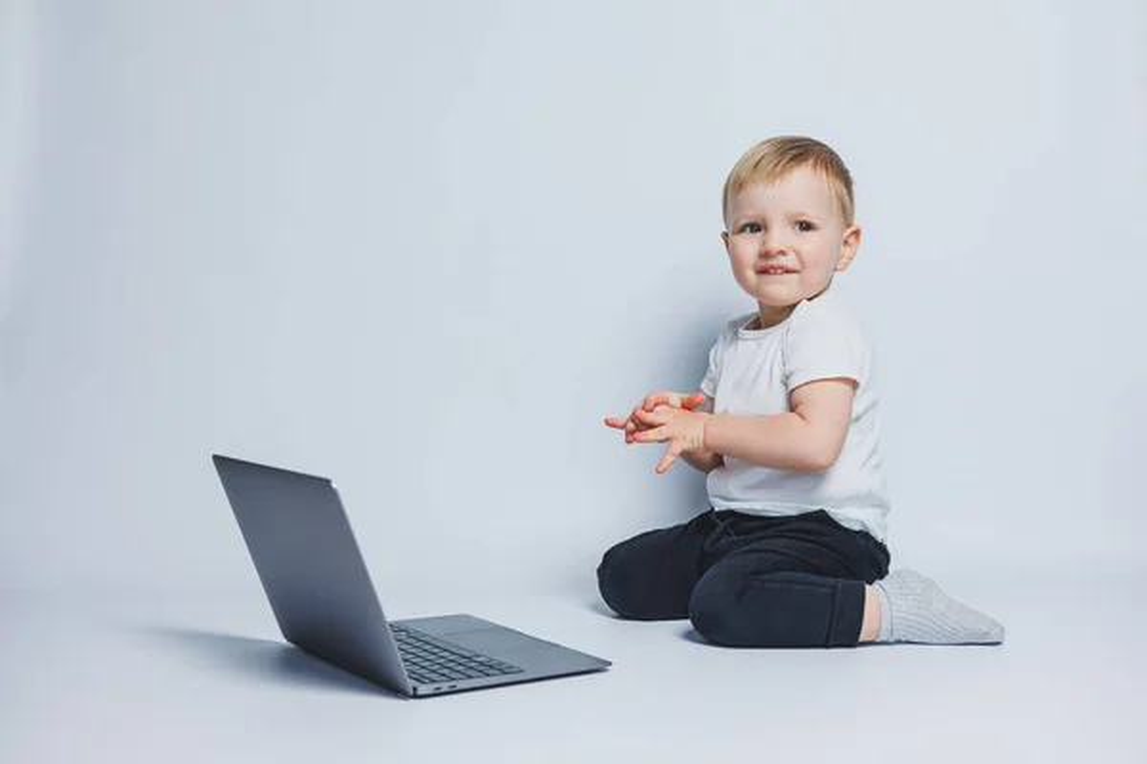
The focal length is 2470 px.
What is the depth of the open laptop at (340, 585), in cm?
227.7
